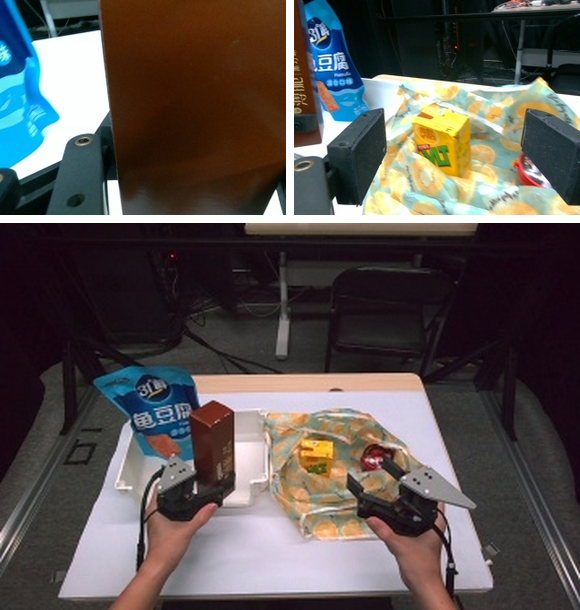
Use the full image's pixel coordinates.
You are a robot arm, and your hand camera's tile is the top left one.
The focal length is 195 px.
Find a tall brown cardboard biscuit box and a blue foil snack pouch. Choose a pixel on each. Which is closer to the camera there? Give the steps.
Tall brown cardboard biscuit box: pixel (222, 102), depth ≈ 5.3 cm
Blue foil snack pouch: pixel (9, 90), depth ≈ 15.1 cm
Comparison: 5.3 < 15.1
Closer: tall brown cardboard biscuit box
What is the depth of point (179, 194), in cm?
7.5
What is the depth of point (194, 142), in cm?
6.1
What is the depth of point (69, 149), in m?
0.07
